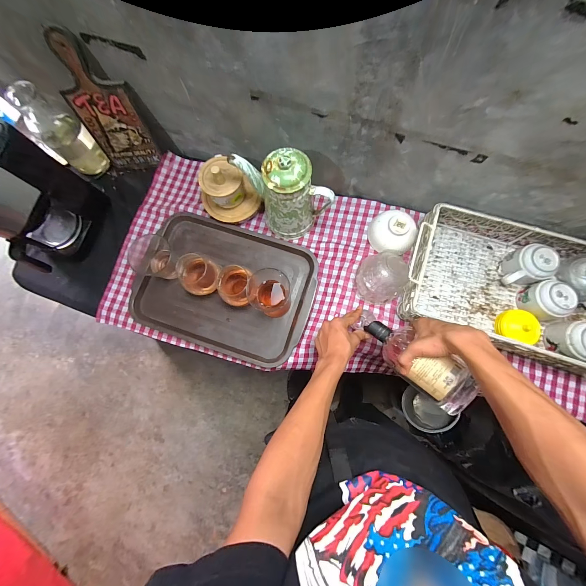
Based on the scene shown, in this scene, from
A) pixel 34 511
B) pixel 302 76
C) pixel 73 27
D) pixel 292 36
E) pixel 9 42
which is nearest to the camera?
pixel 292 36

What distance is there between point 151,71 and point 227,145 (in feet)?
0.616

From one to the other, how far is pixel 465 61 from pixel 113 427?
5.345 ft

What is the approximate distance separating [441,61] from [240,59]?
30.5 cm

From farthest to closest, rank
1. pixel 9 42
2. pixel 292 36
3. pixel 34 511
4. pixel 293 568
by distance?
pixel 34 511, pixel 9 42, pixel 292 36, pixel 293 568

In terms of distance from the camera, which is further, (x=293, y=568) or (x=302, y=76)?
(x=302, y=76)

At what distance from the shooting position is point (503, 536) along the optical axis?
0.769 meters

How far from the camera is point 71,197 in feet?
2.065

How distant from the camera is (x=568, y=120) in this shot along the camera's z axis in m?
0.356

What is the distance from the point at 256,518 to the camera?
252 mm

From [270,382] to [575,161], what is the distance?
1202 mm

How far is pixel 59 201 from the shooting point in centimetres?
61.7

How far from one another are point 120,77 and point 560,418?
0.910 meters

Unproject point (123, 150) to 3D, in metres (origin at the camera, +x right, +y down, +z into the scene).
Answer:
(-0.436, -0.366, 0.668)

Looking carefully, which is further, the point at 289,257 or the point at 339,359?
the point at 289,257

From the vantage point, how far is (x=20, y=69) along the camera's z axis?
624mm

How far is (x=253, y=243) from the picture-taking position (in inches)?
26.37

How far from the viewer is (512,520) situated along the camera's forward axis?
821mm

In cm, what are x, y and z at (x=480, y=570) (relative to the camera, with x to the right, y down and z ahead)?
(17.9, 26.6, 24.9)

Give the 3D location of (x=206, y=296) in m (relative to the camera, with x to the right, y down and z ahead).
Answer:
(-0.214, 0.008, 0.642)

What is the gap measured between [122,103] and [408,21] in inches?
22.98

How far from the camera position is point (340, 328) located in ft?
1.598

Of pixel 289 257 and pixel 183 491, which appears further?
pixel 183 491
